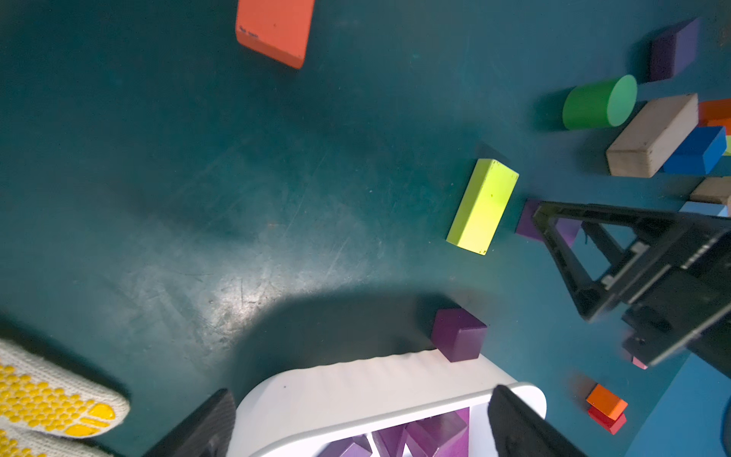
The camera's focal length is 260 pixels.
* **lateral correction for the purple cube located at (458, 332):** right
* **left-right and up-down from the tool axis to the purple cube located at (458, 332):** right 74mm, down 54mm
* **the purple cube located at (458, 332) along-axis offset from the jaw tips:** 84mm
